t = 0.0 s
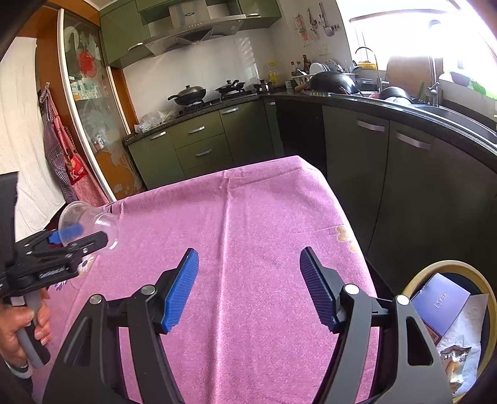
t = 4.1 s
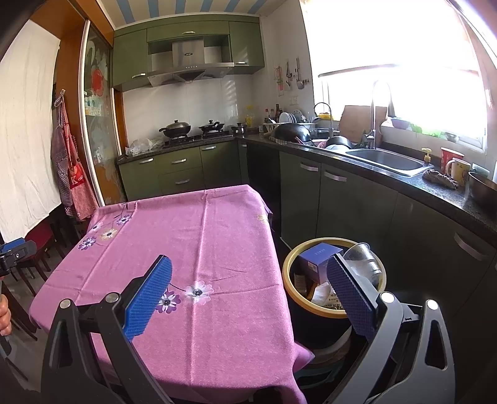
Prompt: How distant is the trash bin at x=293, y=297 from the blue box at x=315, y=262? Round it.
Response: 0.1 metres

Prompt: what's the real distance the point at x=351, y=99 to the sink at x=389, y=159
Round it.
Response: 0.7 metres

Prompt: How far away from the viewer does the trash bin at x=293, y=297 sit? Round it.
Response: 0.3 metres

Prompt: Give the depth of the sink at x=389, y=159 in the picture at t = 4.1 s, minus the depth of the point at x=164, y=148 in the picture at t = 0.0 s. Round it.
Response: -0.7 metres

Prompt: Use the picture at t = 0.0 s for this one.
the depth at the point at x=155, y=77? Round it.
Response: 1.5 metres

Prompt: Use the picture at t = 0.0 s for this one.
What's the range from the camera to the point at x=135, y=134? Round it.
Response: 1.5 metres

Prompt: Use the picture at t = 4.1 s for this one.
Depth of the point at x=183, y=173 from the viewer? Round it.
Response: 1.8 metres

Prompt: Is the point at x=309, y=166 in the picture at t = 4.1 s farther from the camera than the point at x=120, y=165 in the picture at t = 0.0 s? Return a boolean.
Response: false

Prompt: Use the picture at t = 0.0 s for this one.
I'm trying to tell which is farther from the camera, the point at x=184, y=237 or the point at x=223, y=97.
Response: the point at x=223, y=97

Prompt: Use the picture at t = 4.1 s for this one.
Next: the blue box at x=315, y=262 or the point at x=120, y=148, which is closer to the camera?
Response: the blue box at x=315, y=262

